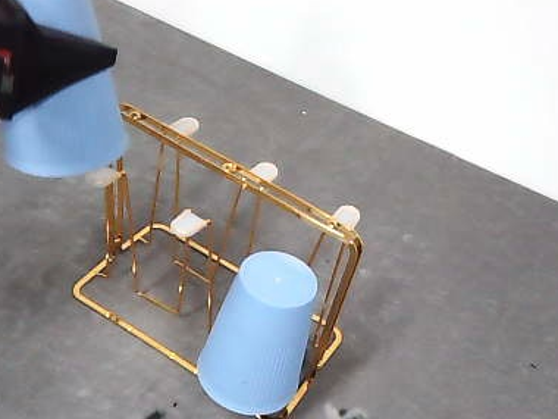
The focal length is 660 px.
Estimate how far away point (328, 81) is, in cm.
88.4
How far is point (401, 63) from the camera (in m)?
0.821
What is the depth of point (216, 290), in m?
0.634
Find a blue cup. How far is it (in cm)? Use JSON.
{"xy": [251, 359], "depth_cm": 46.5}
